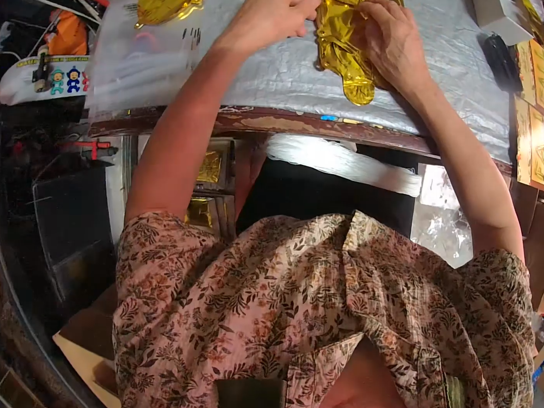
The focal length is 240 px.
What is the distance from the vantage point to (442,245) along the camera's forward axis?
1.02 metres

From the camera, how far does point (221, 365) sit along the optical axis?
0.486 ft

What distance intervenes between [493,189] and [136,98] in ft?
1.69

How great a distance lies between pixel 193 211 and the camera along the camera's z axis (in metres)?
0.84

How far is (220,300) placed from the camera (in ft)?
0.69

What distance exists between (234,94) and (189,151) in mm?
104

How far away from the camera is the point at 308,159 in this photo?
458 millimetres

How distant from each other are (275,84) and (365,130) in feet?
0.43

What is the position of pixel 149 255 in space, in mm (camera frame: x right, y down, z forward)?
(-120, 48, 205)

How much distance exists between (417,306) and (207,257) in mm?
249

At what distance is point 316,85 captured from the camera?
279mm

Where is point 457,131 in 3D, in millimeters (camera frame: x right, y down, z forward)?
(220, -91, 212)

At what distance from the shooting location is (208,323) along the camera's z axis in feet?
0.60

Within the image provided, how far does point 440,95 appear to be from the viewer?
8.65 inches

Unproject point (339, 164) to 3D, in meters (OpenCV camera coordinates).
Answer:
(0.133, -0.080, 0.461)

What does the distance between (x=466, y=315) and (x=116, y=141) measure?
132.2cm

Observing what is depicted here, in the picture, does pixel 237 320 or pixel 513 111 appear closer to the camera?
pixel 237 320

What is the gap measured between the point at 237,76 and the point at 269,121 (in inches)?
3.22

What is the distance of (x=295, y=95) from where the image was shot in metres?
0.28
